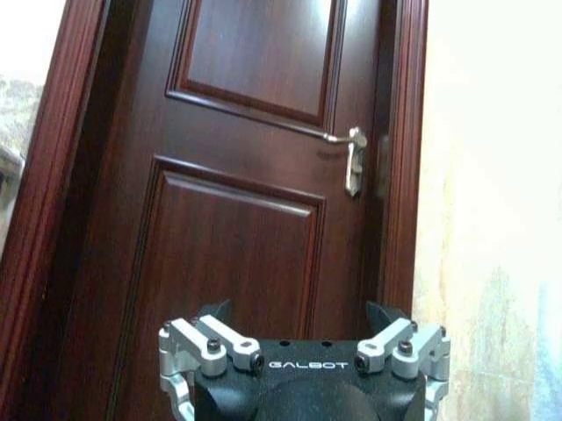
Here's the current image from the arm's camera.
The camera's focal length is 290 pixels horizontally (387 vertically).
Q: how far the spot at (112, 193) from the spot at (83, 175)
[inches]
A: ~2.7 inches
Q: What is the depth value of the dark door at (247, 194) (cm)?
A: Maybe 73.4 centimeters.
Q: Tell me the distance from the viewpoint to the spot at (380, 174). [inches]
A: Maybe 28.6 inches.
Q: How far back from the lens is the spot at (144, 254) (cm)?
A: Depth: 67.9 centimeters.
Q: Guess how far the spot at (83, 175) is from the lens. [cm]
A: Estimated at 63.1 centimeters.
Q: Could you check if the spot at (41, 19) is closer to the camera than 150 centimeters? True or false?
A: True.
